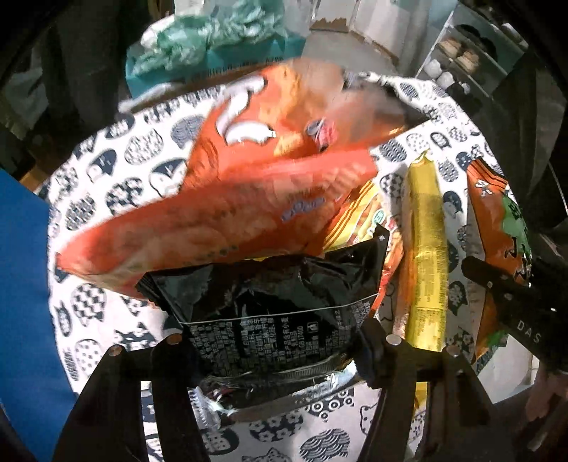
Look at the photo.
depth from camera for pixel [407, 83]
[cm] 22.8 cm
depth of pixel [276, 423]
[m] 0.120 m
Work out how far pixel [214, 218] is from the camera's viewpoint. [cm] 7.7 cm
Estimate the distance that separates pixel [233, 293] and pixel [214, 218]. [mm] 28 mm
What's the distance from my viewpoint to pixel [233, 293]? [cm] 7.3 cm
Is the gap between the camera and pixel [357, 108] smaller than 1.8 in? no
